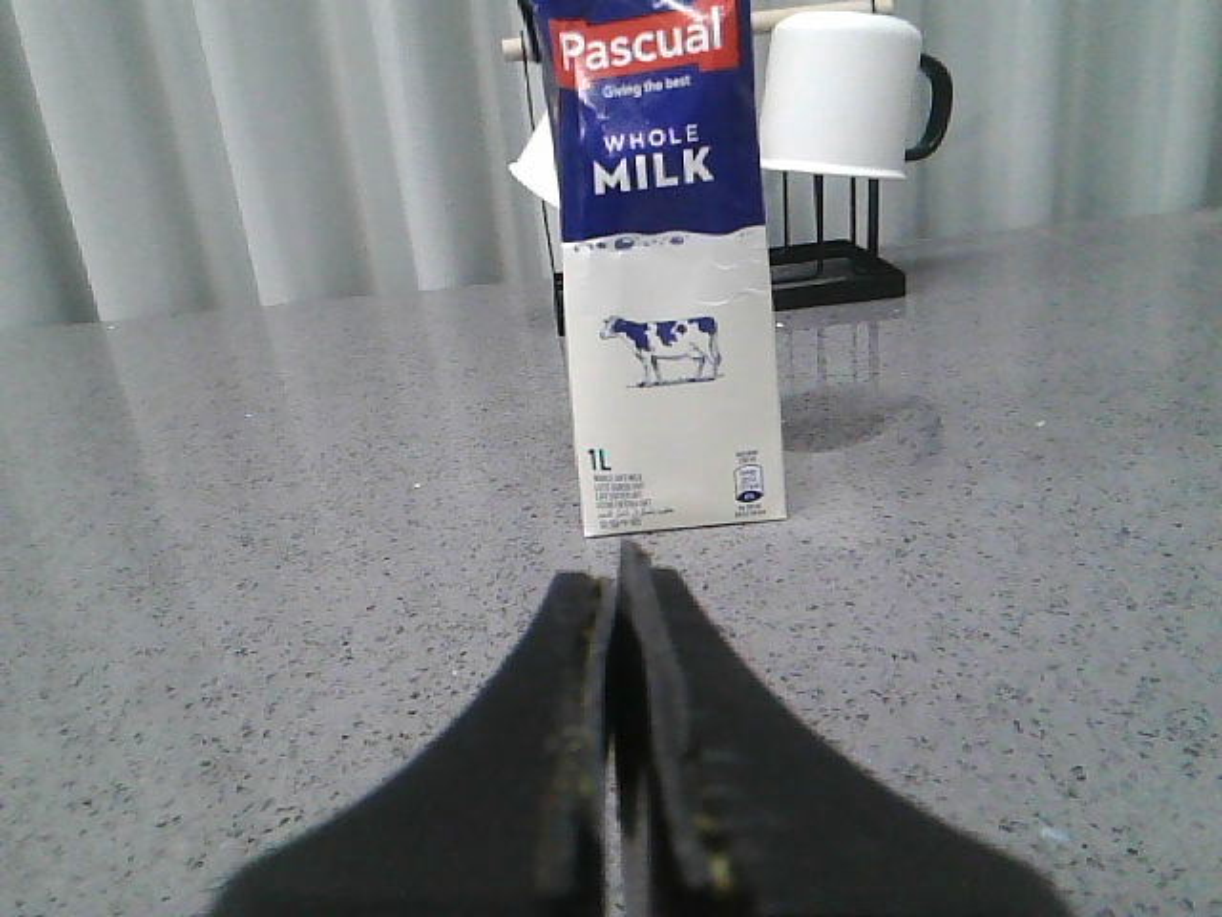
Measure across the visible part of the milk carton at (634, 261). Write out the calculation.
Physical size ≈ 6.5 cm
Endpoints: (563, 268), (766, 249)
Apparent size = sqrt((766 - 563)^2 + (268 - 249)^2) = 204 px
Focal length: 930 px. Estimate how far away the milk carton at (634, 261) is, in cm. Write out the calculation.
Distance = focal length * physical size / apparent size = 930 * 6.5 / 204 = 29.6 cm
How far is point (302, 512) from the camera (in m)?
0.389
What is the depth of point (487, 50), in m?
0.736
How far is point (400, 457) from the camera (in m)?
0.435
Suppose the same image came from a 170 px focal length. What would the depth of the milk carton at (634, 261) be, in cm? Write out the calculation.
Distance = focal length * physical size / apparent size = 170 * 6.5 / 204 = 5.4 cm
